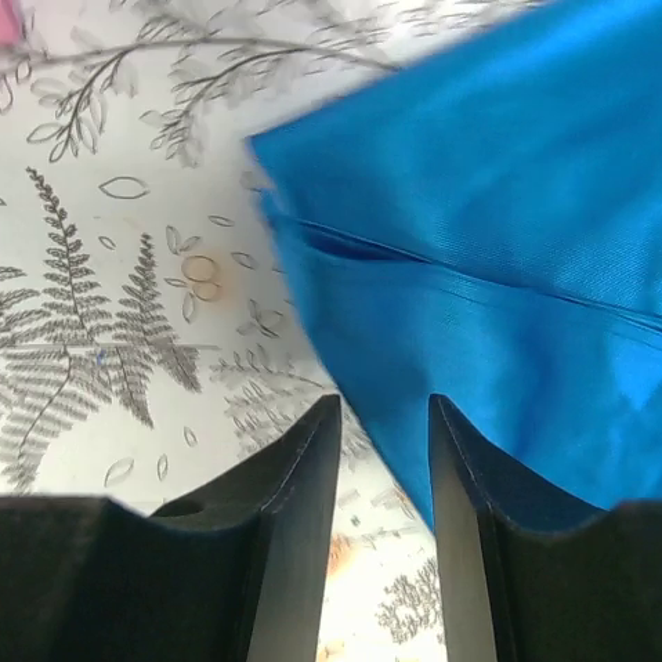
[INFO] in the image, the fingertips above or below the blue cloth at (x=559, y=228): below
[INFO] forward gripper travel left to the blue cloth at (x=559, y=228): 1.7in
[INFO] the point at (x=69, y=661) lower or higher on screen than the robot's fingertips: lower
